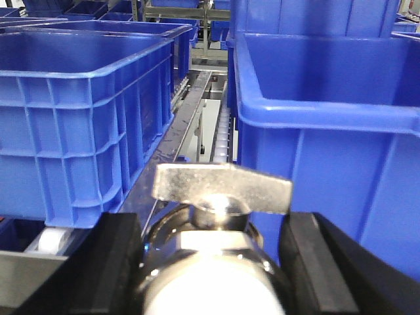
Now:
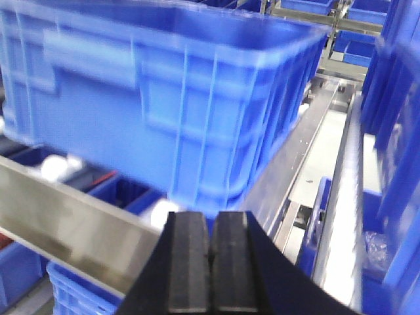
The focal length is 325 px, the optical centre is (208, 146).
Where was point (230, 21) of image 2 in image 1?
[85, 38]
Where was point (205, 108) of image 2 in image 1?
[54, 133]
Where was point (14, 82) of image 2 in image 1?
out of view
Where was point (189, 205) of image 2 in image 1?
[70, 224]
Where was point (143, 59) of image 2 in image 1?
out of view
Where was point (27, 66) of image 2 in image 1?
out of view
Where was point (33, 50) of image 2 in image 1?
out of view
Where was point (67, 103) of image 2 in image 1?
out of view
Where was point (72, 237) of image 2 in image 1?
out of view
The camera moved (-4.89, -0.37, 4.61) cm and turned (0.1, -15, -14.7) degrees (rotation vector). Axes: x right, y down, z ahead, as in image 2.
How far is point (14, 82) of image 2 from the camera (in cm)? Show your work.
Match in image 1: out of view, so can't triangulate
Estimated depth ≈ 37.7 cm
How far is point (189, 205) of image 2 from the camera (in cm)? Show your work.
Match in image 1: (70, 224)
Lens distortion: small
Corrected for the turn = (70, 224) rotated by (-0.1, 15, 14.7) degrees = (148, 194)
Parallax in x = 148 - 189 = -41 px
Pixels from centre = 148 - 208 = -60 px
Depth = (focal length · move right - pixels from centre · move ahead) / parallax = (325 · (-4.89) - (-60) · 4.61) / (-41) = (-1589.25 - (-276.6)) / (-41) = -1312.65 / (-41) = 32.0 cm
